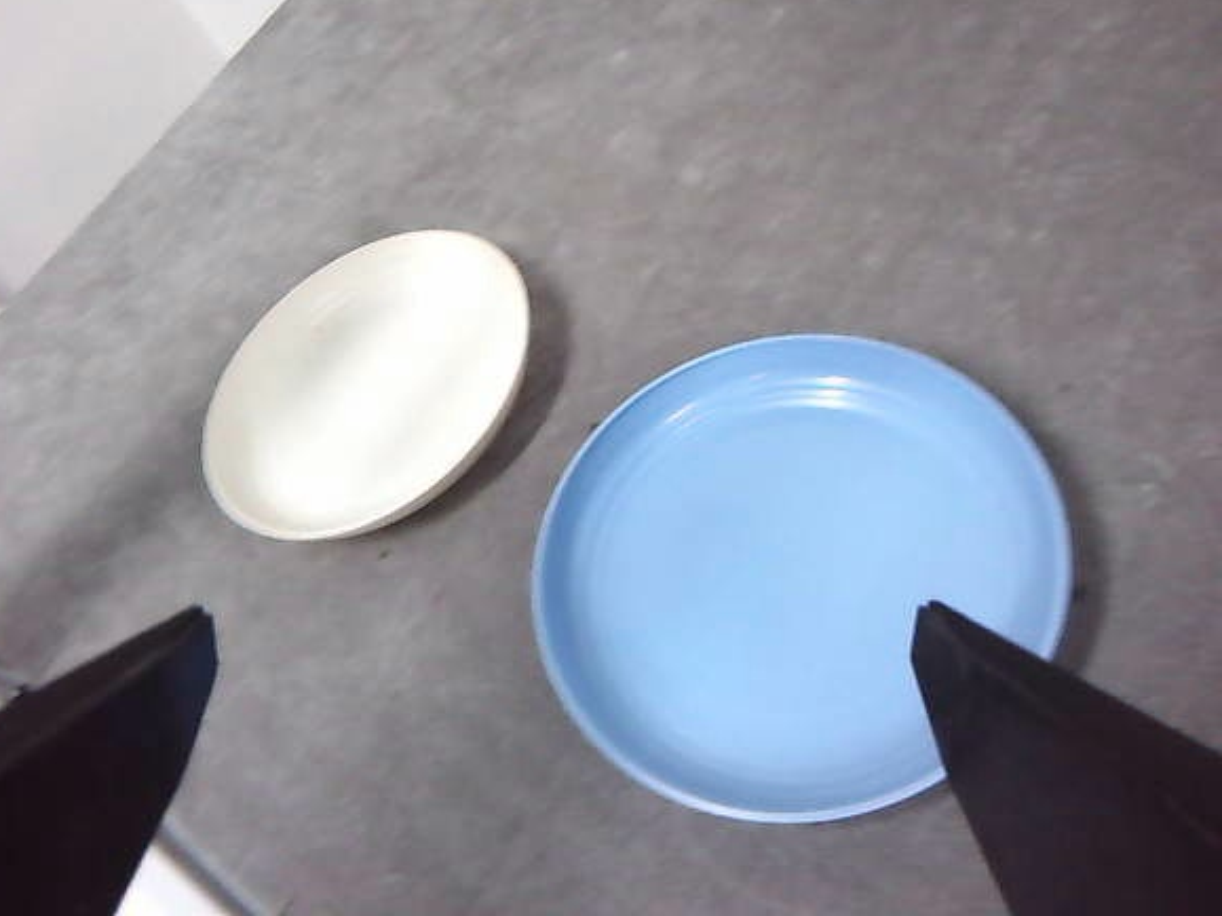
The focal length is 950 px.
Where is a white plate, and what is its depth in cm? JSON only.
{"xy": [370, 387], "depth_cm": 53.7}
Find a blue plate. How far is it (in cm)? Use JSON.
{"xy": [750, 530], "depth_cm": 39.1}
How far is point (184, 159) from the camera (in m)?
0.785
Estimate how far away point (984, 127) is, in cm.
46.9
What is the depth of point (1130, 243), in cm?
40.4
